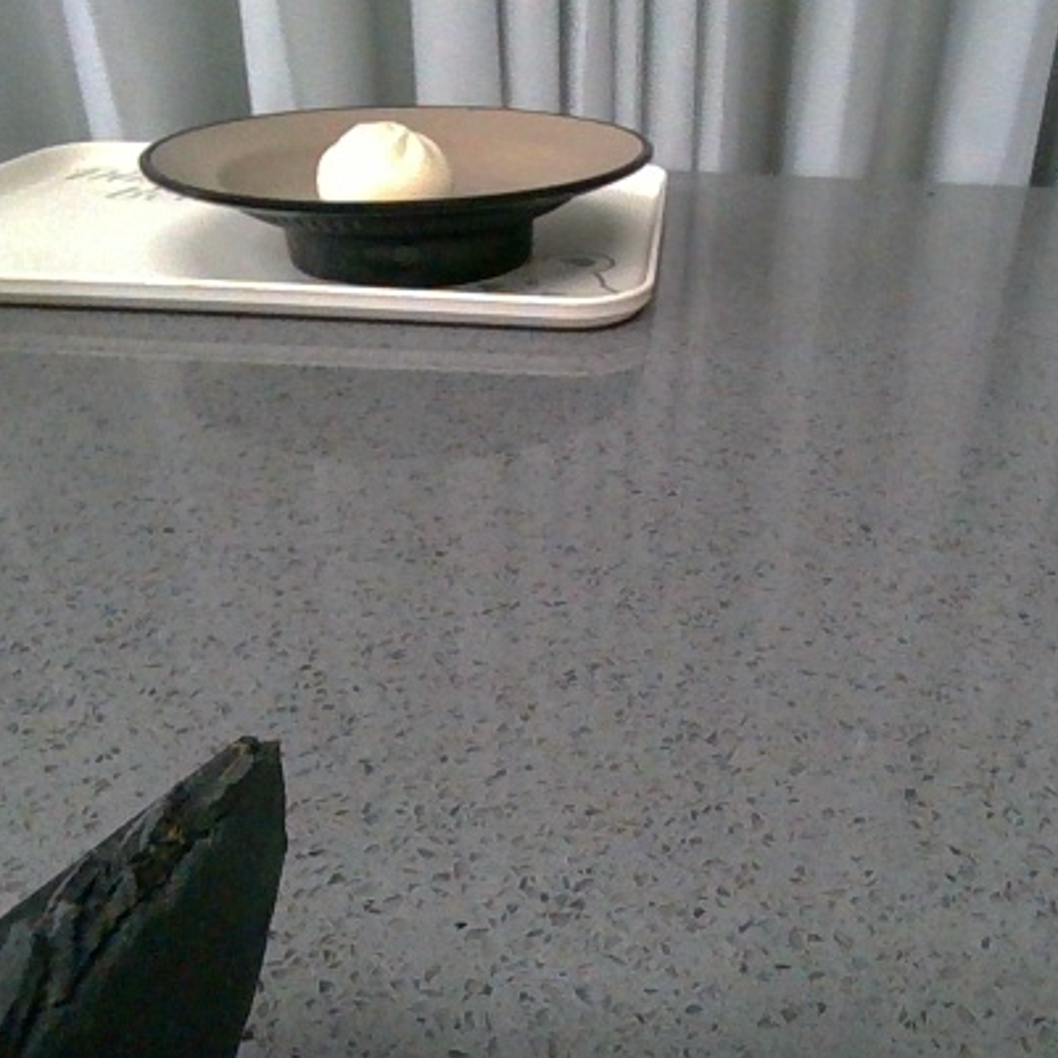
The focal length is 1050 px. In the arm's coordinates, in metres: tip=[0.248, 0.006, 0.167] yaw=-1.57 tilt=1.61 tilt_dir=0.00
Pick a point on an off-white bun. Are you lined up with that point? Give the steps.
Off-white bun: at (383, 162)
Where the gripper would land if lowered straight down: below the picture
Offset right in the picture ≈ -0.102 m
Offset up in the picture ≈ 0.377 m
Picture right, in the arm's axes = (cos(yaw), sin(yaw)) = (cos(-1.57), sin(-1.57)) = (0.001, -1.000)
Picture up, in the arm's axes = (-sin(yaw), cos(yaw)) = (1.000, 0.001)
Move = offset right × picture right + offset up × picture up = -0.102 × (0.001, -1.000) + 0.377 × (1.000, 0.001) = (0.377, 0.102) m
Goal = tip + move = (0.248, 0.006) + (0.377, 0.102) = (0.625, 0.108) m
Distance to move = √(0.377² + 0.102²) = 0.391 m
Lined up (within 0.02 m)? 0.391 ≥ 0.02, so no
